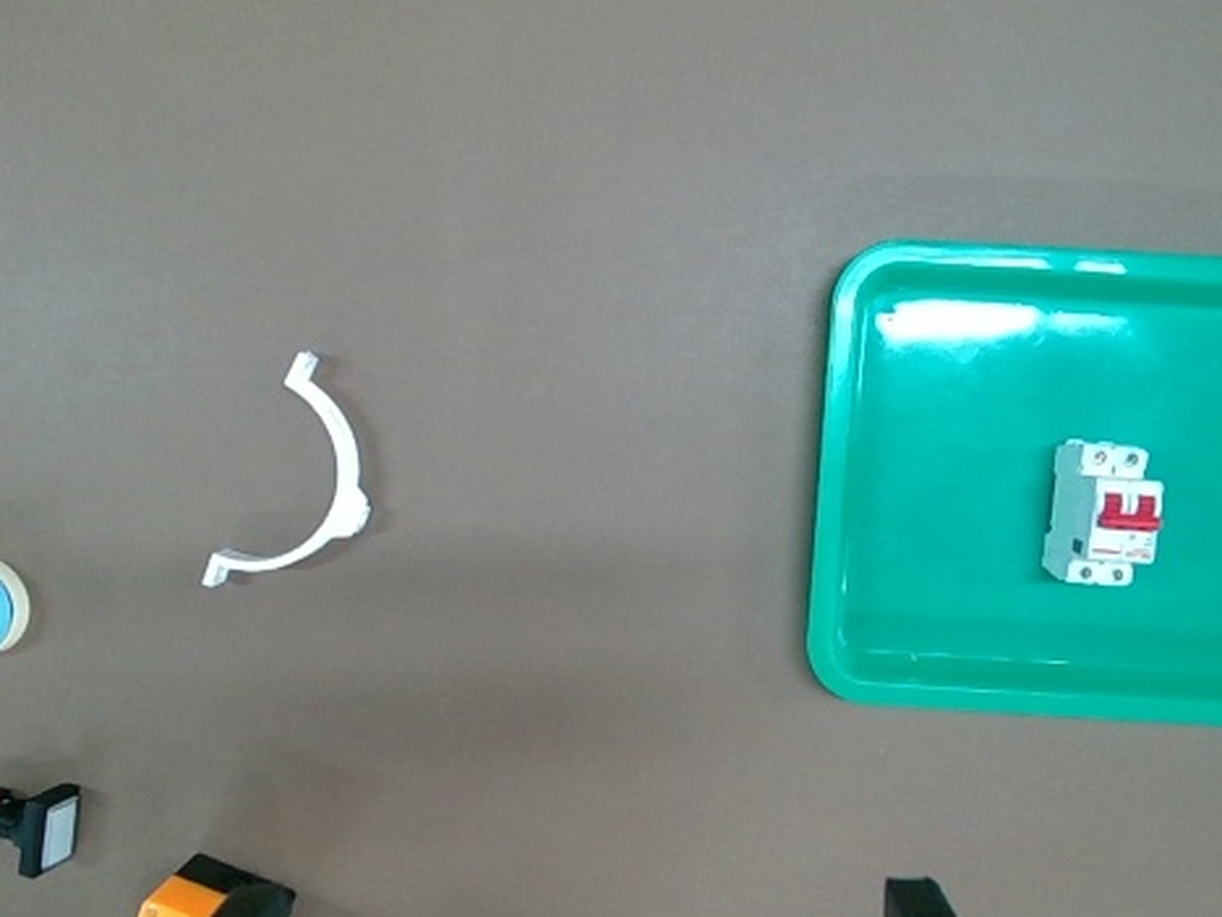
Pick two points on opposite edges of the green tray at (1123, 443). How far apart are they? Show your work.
Real size: about 26.4 cm
Opposite edges: (1108, 717), (1135, 253)
Size in the image = sqrt((1135 - 1108)^2 + (717 - 253)^2) = 465 px
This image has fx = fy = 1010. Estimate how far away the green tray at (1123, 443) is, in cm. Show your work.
Depth = focal length * real size / size in the image = 1010 * 26.4 / 465 = 57.3 cm
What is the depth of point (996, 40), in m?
0.565
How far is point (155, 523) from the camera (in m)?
0.619
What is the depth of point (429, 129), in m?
0.583
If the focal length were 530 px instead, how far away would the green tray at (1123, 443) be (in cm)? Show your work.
Depth = focal length * real size / size in the image = 530 * 26.4 / 465 = 30.1 cm
